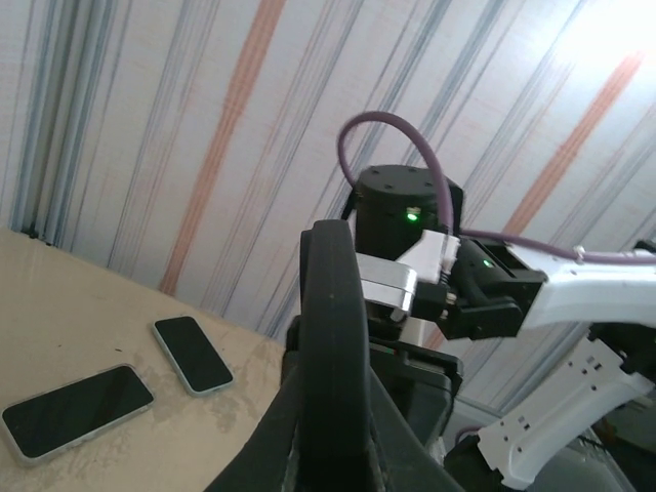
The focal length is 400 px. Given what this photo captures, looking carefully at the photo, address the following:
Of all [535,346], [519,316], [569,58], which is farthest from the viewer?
[535,346]

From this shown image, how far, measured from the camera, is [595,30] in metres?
0.585

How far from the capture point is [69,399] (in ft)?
1.505

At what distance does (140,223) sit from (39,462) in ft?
1.377

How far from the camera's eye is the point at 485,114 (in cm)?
63.6

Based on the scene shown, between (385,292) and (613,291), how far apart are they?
27.0 cm

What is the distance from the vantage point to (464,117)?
640mm

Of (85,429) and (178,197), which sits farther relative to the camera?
(178,197)

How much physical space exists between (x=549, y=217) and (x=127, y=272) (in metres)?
0.785

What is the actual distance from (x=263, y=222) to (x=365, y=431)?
66.9cm

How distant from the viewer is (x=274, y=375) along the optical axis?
2.162ft

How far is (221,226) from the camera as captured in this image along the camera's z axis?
727 millimetres

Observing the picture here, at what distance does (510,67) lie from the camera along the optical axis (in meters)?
0.609

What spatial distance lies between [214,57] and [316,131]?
194mm

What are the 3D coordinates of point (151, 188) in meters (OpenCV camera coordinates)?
(-0.305, -0.098, 0.703)

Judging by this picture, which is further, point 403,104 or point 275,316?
point 275,316

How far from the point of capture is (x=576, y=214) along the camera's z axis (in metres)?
0.692

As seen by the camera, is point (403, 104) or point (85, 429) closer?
point (85, 429)

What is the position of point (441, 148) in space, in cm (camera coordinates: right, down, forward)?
(19.4, -15.8, 66.0)

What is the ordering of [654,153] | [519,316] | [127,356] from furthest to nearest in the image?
[654,153] > [127,356] > [519,316]

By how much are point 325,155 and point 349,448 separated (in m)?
0.634

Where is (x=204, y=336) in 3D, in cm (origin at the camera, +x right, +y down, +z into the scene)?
(-19.4, 15.1, 64.6)

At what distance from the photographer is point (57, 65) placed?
23.76 inches
